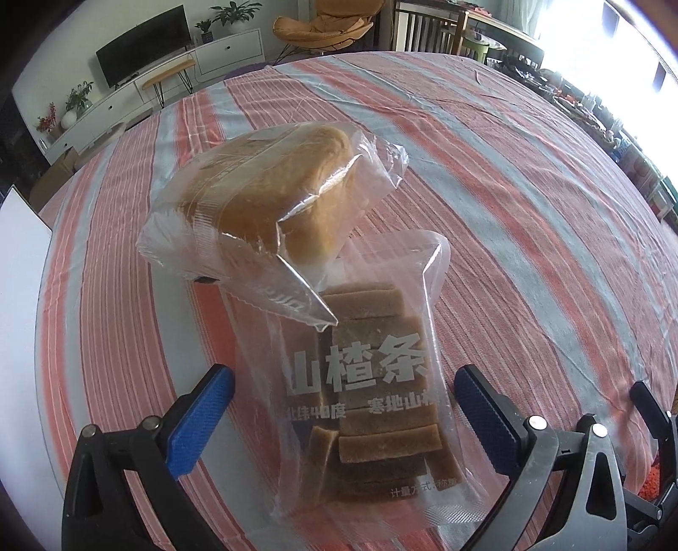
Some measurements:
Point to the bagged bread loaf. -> x=270, y=190
